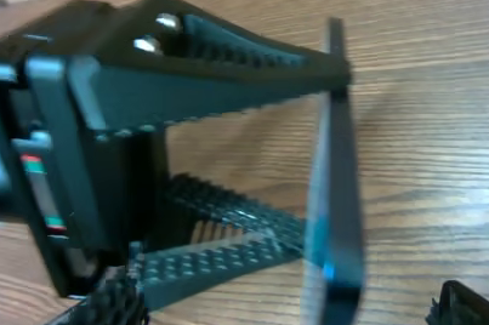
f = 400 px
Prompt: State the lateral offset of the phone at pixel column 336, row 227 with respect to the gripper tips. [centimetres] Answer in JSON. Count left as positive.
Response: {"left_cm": -0.8}

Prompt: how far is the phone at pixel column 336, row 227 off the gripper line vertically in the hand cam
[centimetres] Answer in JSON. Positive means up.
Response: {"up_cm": 2.4}

